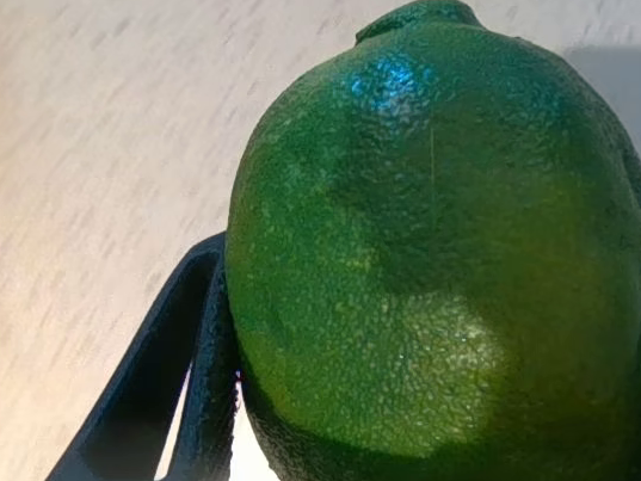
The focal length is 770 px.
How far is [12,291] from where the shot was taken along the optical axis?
11.84 inches

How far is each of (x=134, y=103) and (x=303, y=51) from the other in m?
0.067

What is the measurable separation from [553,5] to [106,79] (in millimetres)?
171

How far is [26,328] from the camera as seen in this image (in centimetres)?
29.8

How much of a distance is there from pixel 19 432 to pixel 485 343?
0.259m

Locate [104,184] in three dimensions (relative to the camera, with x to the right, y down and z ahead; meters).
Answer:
(-0.081, -0.021, 0.302)

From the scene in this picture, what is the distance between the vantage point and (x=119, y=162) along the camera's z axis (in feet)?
0.992

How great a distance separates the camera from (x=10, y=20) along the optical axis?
314mm

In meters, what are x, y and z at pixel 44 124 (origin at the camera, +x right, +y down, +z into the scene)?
(-0.105, -0.043, 0.308)

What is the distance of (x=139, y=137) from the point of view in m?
0.303

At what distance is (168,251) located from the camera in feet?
0.970

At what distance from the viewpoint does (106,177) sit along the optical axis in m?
0.302

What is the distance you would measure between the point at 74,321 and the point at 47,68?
0.098m

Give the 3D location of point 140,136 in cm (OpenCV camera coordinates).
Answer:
(-6.7, -3.9, 30.3)

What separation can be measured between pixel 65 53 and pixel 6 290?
94 millimetres

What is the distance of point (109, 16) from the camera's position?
0.310m

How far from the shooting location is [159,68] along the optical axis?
12.01 inches
